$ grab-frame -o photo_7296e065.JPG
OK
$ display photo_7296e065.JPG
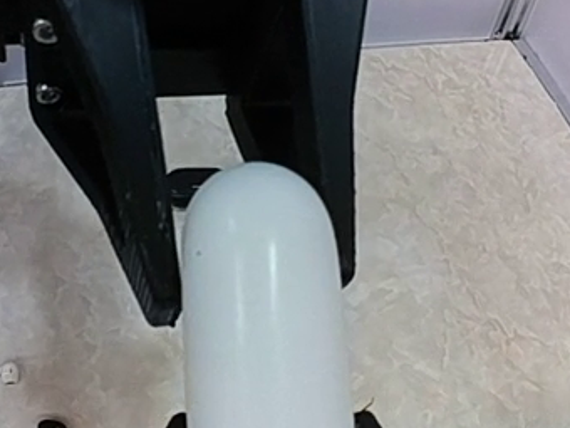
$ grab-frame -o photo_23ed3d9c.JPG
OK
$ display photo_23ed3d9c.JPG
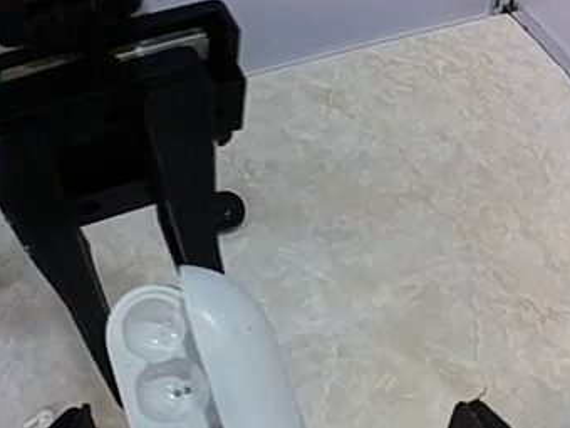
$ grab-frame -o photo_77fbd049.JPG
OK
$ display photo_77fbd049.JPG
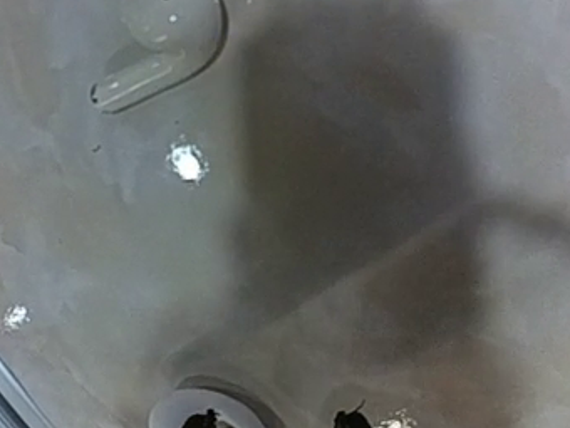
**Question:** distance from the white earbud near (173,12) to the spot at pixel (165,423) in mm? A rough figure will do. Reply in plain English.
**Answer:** The white earbud near (173,12) and the spot at pixel (165,423) sit about 88mm from each other.

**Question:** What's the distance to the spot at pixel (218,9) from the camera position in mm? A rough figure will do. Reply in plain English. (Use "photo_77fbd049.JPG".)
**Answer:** The camera is separated from the spot at pixel (218,9) by 86mm.

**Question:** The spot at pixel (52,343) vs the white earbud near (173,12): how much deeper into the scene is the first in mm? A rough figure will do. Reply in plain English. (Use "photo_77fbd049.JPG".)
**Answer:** The depth of the spot at pixel (52,343) exceeds that of the white earbud near (173,12) by 46mm.

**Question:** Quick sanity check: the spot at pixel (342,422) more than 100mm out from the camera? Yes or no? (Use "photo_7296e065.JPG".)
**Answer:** No.

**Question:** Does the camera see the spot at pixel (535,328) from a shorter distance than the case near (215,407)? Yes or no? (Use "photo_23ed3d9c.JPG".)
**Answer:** No.

